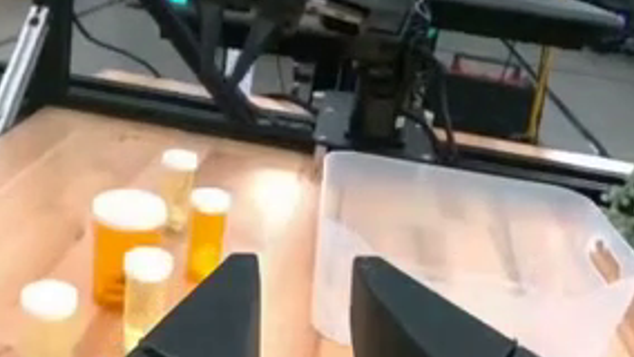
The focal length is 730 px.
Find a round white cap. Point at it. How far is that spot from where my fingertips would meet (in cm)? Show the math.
Where the fingertips would meet: at (317, 281), depth ≈ 10.9 cm
Round white cap: at (50, 297), depth ≈ 34.7 cm
Forward = object depth - fingertip depth = 34.7 - 10.9 = 23.8 cm
Right of the fingertips ≈ -10.5 cm
Down from the fingertips ≈ 4.9 cm
Distance = √(forward² + right² + down²) = √(23.8² + (-10.5)² + 4.9²) = 26.5 cm
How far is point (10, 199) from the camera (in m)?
0.57
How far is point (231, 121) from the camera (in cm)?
77.8
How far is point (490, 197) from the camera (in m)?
0.54
